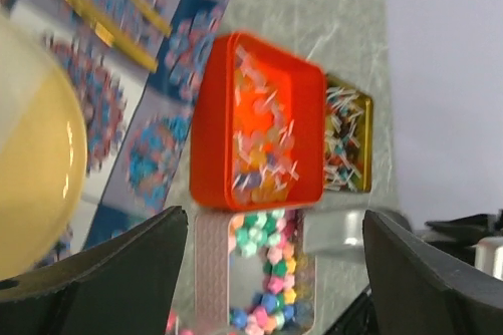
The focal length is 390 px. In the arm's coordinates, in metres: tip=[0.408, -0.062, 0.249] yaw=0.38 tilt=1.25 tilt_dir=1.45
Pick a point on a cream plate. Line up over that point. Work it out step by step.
Cream plate: at (26, 119)
Spot straight below the gripper: (26, 211)
Offset right in the image ≈ -0.006 m
Offset up in the image ≈ 0.065 m
Image right, in the arm's axes = (cos(yaw), sin(yaw)) = (cos(0.38), sin(0.38)) = (0.929, 0.371)
Image up, in the arm's axes = (-sin(yaw), cos(yaw)) = (-0.371, 0.929)
Move = offset right × image right + offset up × image up = -0.006 × (0.929, 0.371) + 0.065 × (-0.371, 0.929) = (-0.030, 0.058) m
New position = tip + move = (0.408, -0.062) + (-0.030, 0.058) = (0.378, -0.004) m
Length of the move = √((-0.030)² + 0.058²) = 0.065 m
Lined up already (within 0.02 m)? 0.065 ≥ 0.02, so no
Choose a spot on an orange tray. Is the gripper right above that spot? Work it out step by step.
Orange tray: at (298, 79)
Spot straight below the gripper: (26, 211)
Offset right in the image ≈ 0.321 m
Offset up in the image ≈ 0.187 m
Image right, in the arm's axes = (cos(yaw), sin(yaw)) = (cos(0.38), sin(0.38)) = (0.929, 0.371)
Image up, in the arm's axes = (-sin(yaw), cos(yaw)) = (-0.371, 0.929)
Move = offset right × image right + offset up × image up = 0.321 × (0.929, 0.371) + 0.187 × (-0.371, 0.929) = (0.229, 0.293) m
New position = tip + move = (0.408, -0.062) + (0.229, 0.293) = (0.637, 0.231) m
Length of the move = √(0.229² + 0.293²) = 0.372 m
Lined up (within 0.02 m)? 0.372 ≥ 0.02, so no
